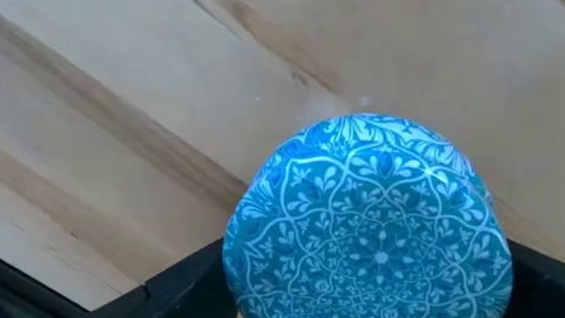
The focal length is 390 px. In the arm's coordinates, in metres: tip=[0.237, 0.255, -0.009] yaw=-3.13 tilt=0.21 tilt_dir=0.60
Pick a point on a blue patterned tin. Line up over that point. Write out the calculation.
Blue patterned tin: pixel (367, 247)
Spot straight below the gripper: (366, 246)
Error right in the image ≈ 0.002 m
Error up in the image ≈ 0.020 m
Image right, in the arm's axes = (cos(yaw), sin(yaw)) = (cos(-3.13), sin(-3.13)) = (-1.000, -0.012)
Image up, in the arm's axes = (-sin(yaw), cos(yaw)) = (0.012, -1.000)
Move = error right · image right + error up · image up = 0.002 · (-1.000, -0.012) + 0.020 · (0.012, -1.000) = (-0.002, -0.020) m
Target = tip + move = (0.237, 0.255) + (-0.002, -0.020) = (0.235, 0.235) m
Length of the move = √((-0.002)² + (-0.020)²) = 0.02010 m
Already lined up (within 0.02 m)? 0.02010 ≥ 0.02, so no
